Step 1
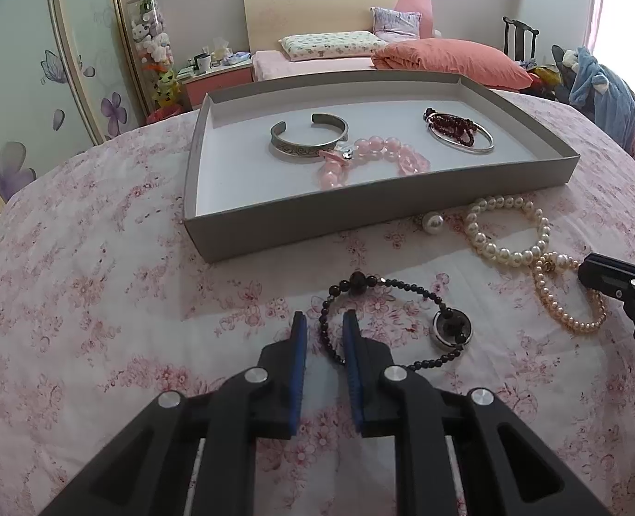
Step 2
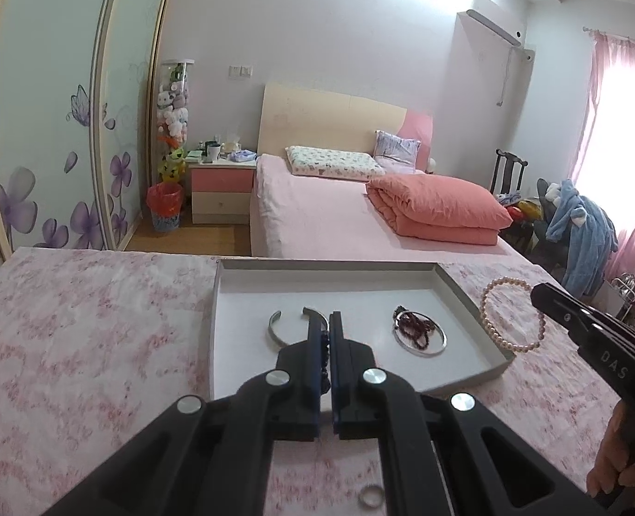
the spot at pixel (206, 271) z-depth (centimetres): 37.1
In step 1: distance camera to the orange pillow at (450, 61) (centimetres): 89.8
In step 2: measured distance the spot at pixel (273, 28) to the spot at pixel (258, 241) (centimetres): 164.9
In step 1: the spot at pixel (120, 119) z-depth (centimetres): 129.4
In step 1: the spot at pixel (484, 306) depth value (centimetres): 13.0
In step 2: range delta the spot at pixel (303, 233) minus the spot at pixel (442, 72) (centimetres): -84.0
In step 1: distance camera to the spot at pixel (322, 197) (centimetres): 13.7
